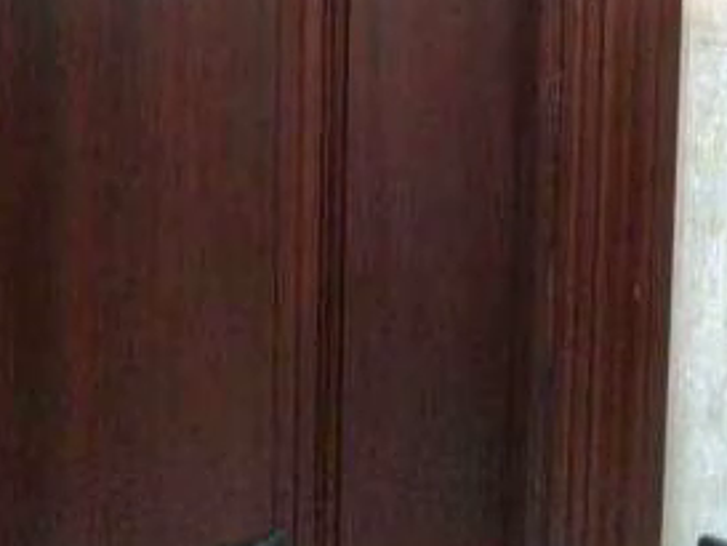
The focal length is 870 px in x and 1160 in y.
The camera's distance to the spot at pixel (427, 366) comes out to 59.1 centimetres.
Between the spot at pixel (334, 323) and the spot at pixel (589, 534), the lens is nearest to the spot at pixel (589, 534).
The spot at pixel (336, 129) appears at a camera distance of 58.7 centimetres.
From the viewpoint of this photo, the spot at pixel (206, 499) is 60.9 centimetres away.
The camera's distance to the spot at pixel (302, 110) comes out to 58.8 centimetres.
